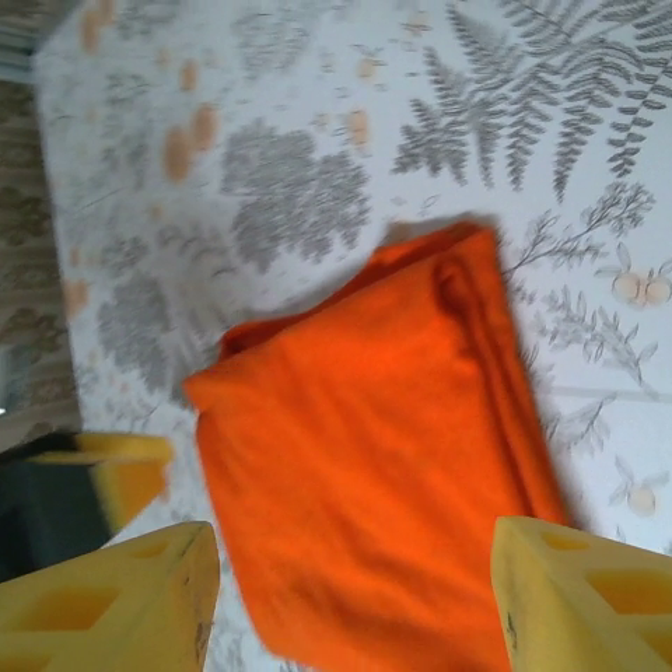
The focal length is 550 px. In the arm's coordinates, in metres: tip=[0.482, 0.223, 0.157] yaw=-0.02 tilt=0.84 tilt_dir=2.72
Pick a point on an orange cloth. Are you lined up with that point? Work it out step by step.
Orange cloth: at (370, 437)
Spot straight below the gripper: (639, 392)
Offset right in the image ≈ -0.112 m
Offset up in the image ≈ -0.036 m
Image right, in the arm's axes = (cos(yaw), sin(yaw)) = (cos(-0.02), sin(-0.02)) = (1.000, -0.020)
Image up, in the arm's axes = (-sin(yaw), cos(yaw)) = (0.020, 1.000)
Move = offset right * image right + offset up * image up = -0.112 * (1.000, -0.020) + (-0.036) * (0.020, 1.000) = (-0.113, -0.034) m
Goal = tip + move = (0.482, 0.223) + (-0.113, -0.034) = (0.369, 0.189) m
Length of the move = sqrt((-0.113)^2 + (-0.034)^2) = 0.118 m
Lined up (within 0.02 m)? 0.118 >= 0.02, so no
